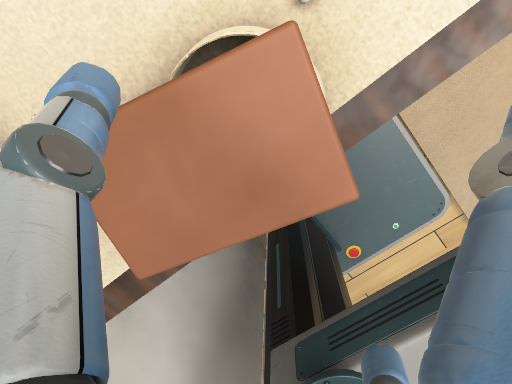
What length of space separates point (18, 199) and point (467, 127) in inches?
52.48

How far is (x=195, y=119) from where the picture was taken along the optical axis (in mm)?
207

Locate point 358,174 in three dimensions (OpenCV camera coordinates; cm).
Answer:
(29.9, -5.1, 97.2)

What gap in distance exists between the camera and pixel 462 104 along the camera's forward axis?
1.104m

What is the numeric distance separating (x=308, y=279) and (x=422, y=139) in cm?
77.3

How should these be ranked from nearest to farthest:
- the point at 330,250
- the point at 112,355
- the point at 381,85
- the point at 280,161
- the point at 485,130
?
1. the point at 280,161
2. the point at 381,85
3. the point at 112,355
4. the point at 330,250
5. the point at 485,130

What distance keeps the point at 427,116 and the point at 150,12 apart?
1095mm

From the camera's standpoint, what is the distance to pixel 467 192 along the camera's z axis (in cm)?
122.4

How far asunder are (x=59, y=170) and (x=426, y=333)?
338 millimetres

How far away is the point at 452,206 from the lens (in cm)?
126.8

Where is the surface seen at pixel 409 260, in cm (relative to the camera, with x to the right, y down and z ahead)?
(63.2, 28.2, 137.1)

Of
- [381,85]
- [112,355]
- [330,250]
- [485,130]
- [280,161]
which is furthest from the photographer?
[485,130]

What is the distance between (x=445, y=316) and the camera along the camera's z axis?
55 millimetres

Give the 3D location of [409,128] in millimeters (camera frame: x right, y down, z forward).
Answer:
(527, -218, 1142)

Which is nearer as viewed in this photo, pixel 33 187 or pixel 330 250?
pixel 33 187

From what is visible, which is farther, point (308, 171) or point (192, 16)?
point (192, 16)

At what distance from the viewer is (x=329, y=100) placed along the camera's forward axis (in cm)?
27.8

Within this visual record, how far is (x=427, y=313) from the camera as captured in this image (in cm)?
31.9

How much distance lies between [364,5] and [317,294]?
0.524 m

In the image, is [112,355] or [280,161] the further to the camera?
[112,355]

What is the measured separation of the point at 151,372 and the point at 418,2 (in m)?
0.591

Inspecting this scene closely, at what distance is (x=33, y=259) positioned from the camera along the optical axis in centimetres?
5.5

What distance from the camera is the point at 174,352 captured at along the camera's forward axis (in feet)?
1.956
